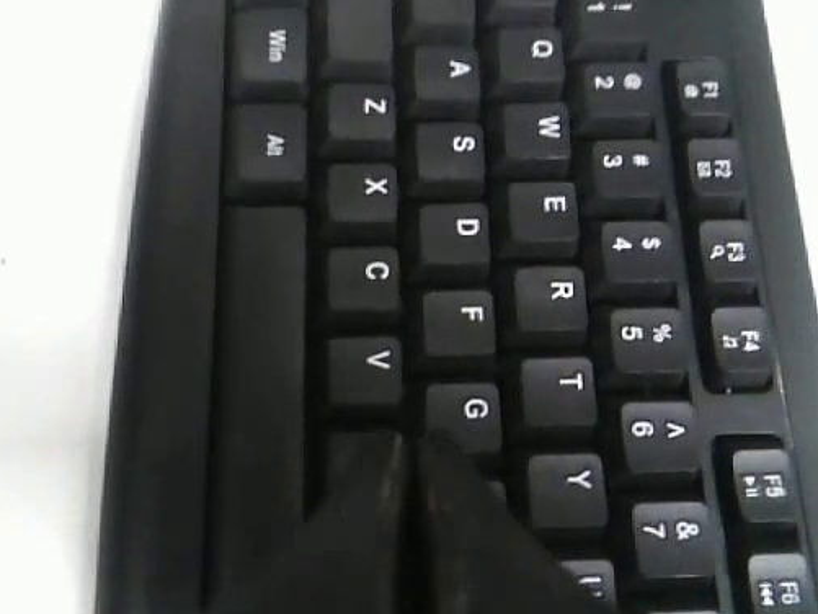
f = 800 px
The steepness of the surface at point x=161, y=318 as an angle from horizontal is 16°.
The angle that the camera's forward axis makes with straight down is 17°.
